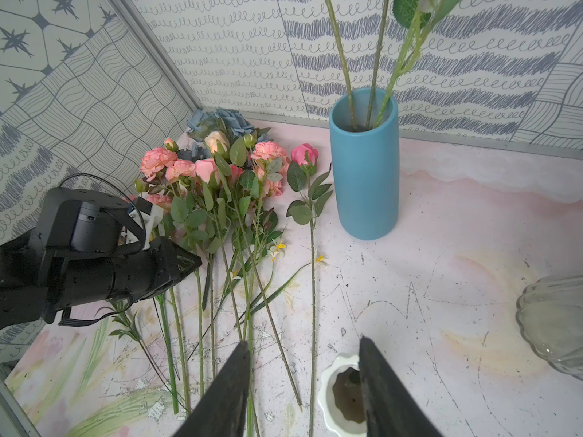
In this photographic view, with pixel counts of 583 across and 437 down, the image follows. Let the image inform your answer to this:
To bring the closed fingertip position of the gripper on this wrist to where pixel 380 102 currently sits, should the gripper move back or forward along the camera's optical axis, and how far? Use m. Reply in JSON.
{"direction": "forward", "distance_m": 0.165}

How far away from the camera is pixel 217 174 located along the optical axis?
488mm

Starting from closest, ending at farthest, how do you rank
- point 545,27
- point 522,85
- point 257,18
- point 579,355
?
point 579,355 < point 545,27 < point 522,85 < point 257,18

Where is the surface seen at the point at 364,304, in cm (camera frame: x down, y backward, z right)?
(12.1, -37.0, 11.1)

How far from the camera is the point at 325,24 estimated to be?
0.413m

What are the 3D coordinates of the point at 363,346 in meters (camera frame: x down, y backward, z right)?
(0.044, -0.089, 0.027)

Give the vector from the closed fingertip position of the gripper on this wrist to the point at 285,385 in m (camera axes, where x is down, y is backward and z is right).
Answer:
(0.174, -0.259, -0.012)

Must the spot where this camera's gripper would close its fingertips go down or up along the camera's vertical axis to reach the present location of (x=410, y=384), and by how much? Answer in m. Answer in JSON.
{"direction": "down", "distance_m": 0.150}

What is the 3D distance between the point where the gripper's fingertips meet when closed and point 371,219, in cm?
28.0

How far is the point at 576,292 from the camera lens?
0.728 ft

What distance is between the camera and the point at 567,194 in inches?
13.82

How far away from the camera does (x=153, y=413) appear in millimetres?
393

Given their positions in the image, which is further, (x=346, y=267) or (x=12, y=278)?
(x=346, y=267)

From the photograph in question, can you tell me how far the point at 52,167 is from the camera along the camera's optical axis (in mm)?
531

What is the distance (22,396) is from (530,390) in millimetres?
806

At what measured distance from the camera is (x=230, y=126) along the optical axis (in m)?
0.506

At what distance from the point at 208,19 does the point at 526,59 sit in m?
0.563

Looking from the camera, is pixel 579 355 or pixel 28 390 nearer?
pixel 579 355

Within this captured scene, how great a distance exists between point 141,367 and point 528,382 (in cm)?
55.6

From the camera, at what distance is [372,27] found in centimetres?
38.5

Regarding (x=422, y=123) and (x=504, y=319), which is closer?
(x=504, y=319)

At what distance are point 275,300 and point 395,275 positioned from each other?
0.197 meters

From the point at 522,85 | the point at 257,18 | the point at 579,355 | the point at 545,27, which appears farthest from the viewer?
the point at 257,18

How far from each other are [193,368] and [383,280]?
13.03 inches

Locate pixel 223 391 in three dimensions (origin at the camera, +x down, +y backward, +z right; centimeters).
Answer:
(4.5, -7.0, -1.9)

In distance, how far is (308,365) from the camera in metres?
0.357

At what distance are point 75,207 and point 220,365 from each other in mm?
286
